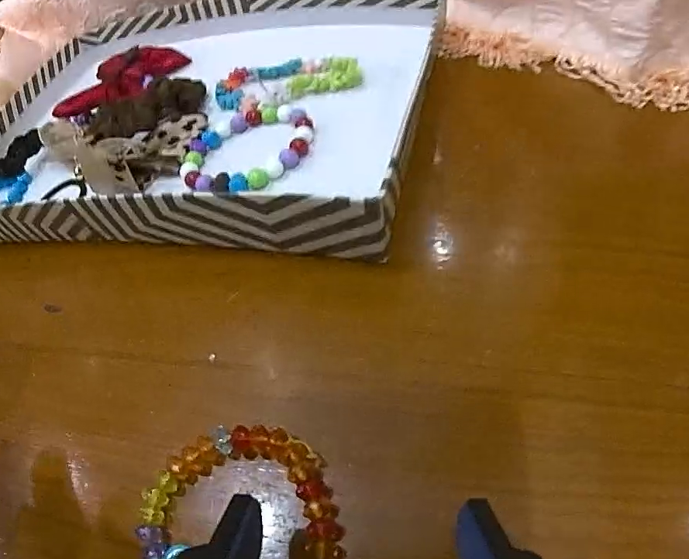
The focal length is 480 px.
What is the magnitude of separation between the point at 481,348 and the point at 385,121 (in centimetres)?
13.8

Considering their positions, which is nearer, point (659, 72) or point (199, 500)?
point (199, 500)

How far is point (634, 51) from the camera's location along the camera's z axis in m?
0.25

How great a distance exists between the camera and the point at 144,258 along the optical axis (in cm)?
21.3

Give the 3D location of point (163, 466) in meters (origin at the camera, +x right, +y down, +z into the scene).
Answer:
(-0.065, 0.063, 0.149)

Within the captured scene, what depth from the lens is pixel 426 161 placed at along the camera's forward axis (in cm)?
22.5

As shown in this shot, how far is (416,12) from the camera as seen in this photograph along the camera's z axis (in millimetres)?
299

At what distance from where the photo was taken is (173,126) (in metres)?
0.26

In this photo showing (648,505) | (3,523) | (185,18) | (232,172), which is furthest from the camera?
(185,18)

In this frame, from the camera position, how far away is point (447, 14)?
0.31m

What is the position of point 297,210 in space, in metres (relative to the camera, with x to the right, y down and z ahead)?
(-0.017, -0.025, 0.171)

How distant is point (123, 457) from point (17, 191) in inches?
8.93

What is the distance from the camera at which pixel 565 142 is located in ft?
0.74

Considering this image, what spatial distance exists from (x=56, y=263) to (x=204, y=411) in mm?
139

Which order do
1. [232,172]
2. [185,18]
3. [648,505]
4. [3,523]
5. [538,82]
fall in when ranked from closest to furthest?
[648,505] → [3,523] → [232,172] → [538,82] → [185,18]

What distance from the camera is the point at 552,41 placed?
285mm

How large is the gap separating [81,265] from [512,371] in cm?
20.9

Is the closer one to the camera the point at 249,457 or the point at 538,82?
the point at 249,457

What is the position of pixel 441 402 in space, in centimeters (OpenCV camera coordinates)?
(3.2, 4.0, 15.0)

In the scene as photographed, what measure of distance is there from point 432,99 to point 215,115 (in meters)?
0.13

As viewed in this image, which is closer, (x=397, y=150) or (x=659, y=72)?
(x=397, y=150)

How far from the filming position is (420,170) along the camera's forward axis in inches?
8.71

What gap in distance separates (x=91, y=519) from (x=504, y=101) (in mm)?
289
